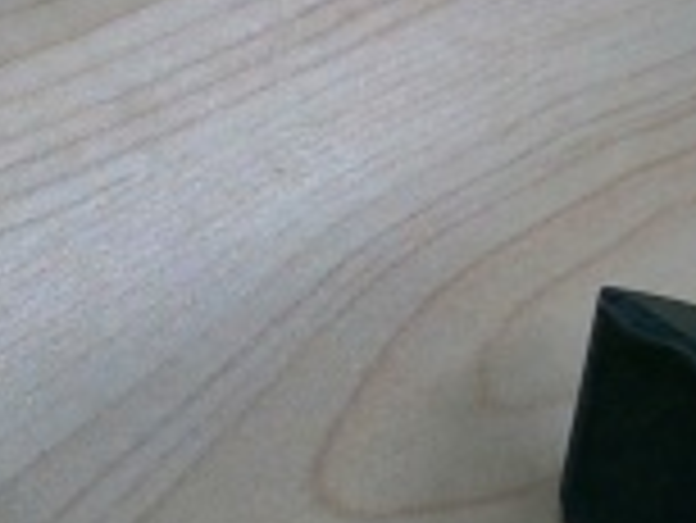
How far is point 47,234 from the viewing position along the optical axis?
0.399ft

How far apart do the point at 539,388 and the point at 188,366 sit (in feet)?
0.137

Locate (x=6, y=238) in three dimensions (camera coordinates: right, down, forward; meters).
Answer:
(-0.043, -0.003, 0.120)

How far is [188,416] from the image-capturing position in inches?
4.44

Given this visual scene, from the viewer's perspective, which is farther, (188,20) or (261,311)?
(188,20)

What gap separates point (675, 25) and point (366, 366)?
75 mm

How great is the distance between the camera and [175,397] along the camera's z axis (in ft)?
0.373

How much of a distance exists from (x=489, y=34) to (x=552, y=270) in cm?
3.9

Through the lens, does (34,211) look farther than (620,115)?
No

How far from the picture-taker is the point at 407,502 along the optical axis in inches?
4.42

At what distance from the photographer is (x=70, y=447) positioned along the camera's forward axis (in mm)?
108

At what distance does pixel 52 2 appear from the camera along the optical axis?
0.142 m

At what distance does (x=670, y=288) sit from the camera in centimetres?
13.6

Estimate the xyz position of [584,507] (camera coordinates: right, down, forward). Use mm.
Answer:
(24, 26, 108)

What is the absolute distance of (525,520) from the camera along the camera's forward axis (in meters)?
0.115

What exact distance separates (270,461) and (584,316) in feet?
0.147

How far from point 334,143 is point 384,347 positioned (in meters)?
0.031

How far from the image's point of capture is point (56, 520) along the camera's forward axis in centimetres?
10.3

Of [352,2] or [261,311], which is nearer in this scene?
[261,311]

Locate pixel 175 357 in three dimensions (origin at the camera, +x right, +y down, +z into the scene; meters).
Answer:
(-0.021, 0.011, 0.116)
